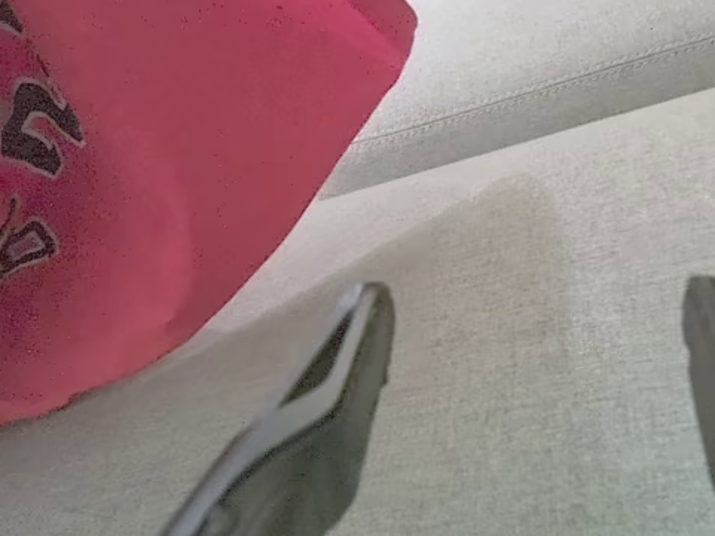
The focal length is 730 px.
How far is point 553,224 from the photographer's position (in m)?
0.275

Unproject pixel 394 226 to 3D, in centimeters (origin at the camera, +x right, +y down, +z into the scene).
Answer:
(1.7, -1.9, 33.8)

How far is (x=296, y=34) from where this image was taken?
0.926 feet

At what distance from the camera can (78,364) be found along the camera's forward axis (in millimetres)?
324

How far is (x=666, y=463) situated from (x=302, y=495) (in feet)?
0.399

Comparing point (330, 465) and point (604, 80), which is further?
point (604, 80)

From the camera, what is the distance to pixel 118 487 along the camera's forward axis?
267 millimetres

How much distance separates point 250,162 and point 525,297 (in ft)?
0.396

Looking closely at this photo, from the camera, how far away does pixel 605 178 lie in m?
0.291

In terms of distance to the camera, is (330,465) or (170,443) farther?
(170,443)

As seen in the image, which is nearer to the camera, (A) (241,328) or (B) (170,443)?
(B) (170,443)

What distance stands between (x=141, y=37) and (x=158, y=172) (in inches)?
1.88

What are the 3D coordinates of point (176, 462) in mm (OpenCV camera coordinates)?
(-58, 64, 264)

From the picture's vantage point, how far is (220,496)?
7.7 centimetres

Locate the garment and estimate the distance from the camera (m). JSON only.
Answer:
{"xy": [20, 95], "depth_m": 0.300}

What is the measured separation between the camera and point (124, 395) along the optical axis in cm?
31.7

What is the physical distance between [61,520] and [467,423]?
14.4 centimetres

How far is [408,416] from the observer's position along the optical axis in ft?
0.738
